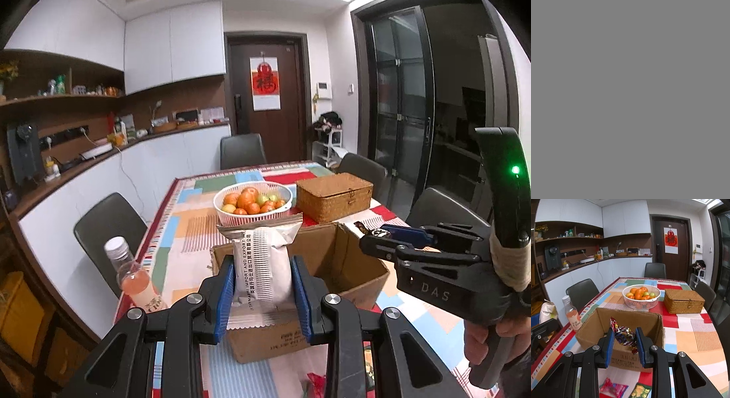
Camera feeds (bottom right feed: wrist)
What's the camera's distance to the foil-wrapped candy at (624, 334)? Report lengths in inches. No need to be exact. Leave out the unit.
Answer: 4
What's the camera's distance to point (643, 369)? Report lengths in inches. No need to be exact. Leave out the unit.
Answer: 9
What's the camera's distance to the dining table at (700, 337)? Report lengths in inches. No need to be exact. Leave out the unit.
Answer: 13
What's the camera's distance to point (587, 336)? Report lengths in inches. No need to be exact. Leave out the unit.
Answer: 11
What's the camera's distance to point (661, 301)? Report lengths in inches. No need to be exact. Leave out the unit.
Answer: 25
